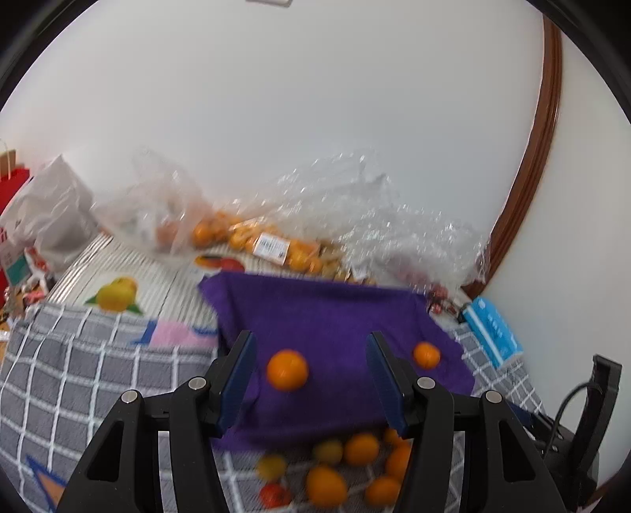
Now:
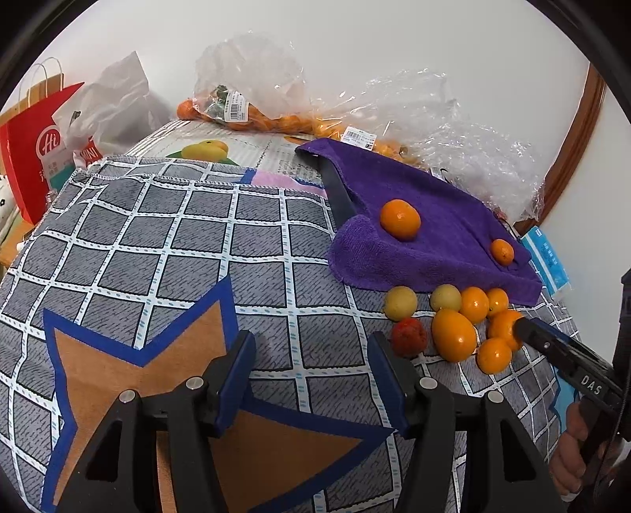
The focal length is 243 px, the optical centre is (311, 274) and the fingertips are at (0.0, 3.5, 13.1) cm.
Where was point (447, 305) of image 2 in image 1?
[325, 458]
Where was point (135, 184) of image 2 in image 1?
[61, 346]
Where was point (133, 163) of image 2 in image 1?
[60, 310]
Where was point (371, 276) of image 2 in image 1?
[248, 442]
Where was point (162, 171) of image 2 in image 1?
[80, 329]
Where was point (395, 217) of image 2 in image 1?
[278, 375]
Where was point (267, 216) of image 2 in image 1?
[161, 383]
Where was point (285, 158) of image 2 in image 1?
[189, 294]
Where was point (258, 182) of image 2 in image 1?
[156, 340]
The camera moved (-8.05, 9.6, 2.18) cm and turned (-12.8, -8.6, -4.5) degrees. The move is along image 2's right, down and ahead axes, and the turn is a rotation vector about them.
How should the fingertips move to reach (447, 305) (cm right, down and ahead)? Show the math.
Same point in image 1: (325, 458)
Lens distortion: too large to triangulate
Depth: about 16.9 cm
Right of the camera: about 10.7 cm
Down from the camera: about 2.4 cm
From the fingertips = (right, down, depth) - fingertips = (10.7, 2.4, 16.9) - (0.0, 3.5, 13.1) = (10.7, -1.1, 3.8) cm
Is that point where the fingertips would close? no
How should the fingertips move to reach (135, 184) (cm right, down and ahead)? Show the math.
Same point in image 1: (61, 346)
Lens distortion: too large to triangulate
Depth: about 16.3 cm
Right of the camera: about -15.6 cm
Down from the camera: about -8.0 cm
From the fingertips = (right, down, depth) - fingertips = (-15.6, -8.0, 16.3) - (0.0, 3.5, 13.1) = (-15.6, -11.5, 3.2) cm
Is that point where the fingertips would close? no
